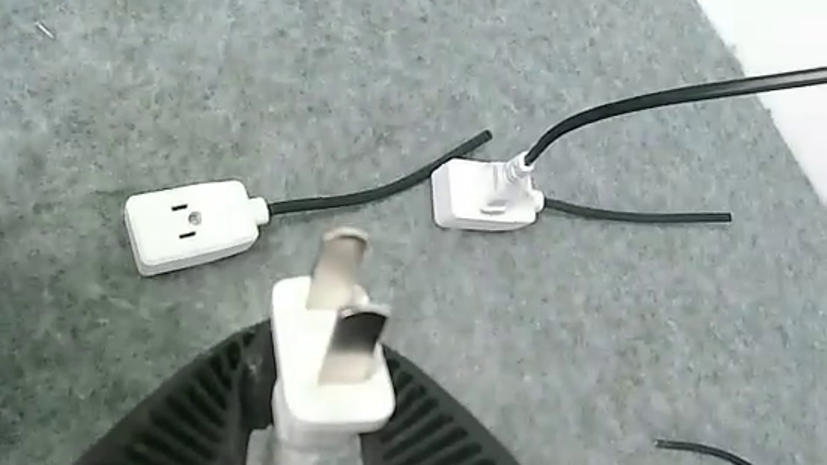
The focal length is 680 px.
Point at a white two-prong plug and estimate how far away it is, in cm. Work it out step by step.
Position in the image: (334, 395)
Endpoints: (276, 358), (385, 364)
Apparent size = √((385 - 276)² + (364 - 358)²) = 109 px
Actual size ≈ 1.8 cm
Depth = focal length · actual size / apparent size = 680 · 1.8 / 109 = 11.2 cm
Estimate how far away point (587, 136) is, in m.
0.392
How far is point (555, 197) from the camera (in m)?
0.369
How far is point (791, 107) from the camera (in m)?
0.441
